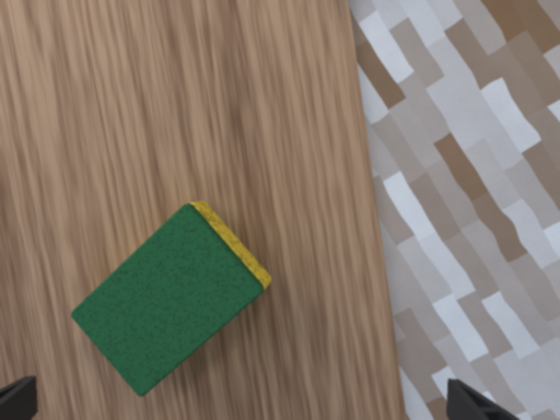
What's the depth of the sponge at [171, 296] in this frame?
a) 23.7 centimeters
b) 45.9 centimeters

a

Under 10 centimeters from the camera, the spot at [214, 378]?
a) Yes
b) No

b

The spot at [208, 74]: more than 55 centimeters from the lens or not?
a) Yes
b) No

b

Camera distance of the spot at [421, 186]?
a) 23.9 centimeters
b) 5.8 centimeters
c) 2.8 centimeters
d) 11.8 centimeters

a

In this picture, how far from the camera is the spot at [438, 62]?
a) 78.3 centimeters
b) 52.2 centimeters
c) 23.2 centimeters
d) 34.8 centimeters

c

How far does the spot at [551, 148] lie from the point of view of this shot?
a) 22.7 centimeters
b) 37.5 centimeters

a

